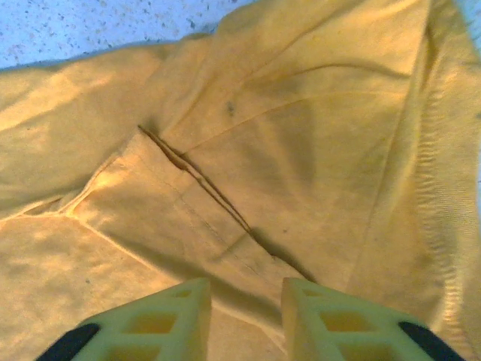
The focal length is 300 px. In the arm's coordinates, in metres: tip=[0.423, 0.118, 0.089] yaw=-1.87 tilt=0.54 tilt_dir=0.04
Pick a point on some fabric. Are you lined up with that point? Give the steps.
Fabric: at (297, 142)
Spot straight below the gripper: (270, 251)
Gap right in the picture ≈ 0.016 m
Gap up in the picture ≈ 0.060 m
Picture right, in the arm's axes = (cos(yaw), sin(yaw)) = (cos(-1.87), sin(-1.87)) = (-0.295, -0.956)
Picture up, in the arm's axes = (-sin(yaw), cos(yaw)) = (0.956, -0.295)
Move = gap right · picture right + gap up · picture up = 0.016 · (-0.295, -0.956) + 0.060 · (0.956, -0.295) = (0.053, -0.033) m
Goal = tip + move = (0.423, 0.118) + (0.053, -0.033) = (0.476, 0.085) m
Length of the move = √(0.053² + (-0.033)²) = 0.062 m
Lined up (within 0.02 m)? 0.062 ≥ 0.02, so no
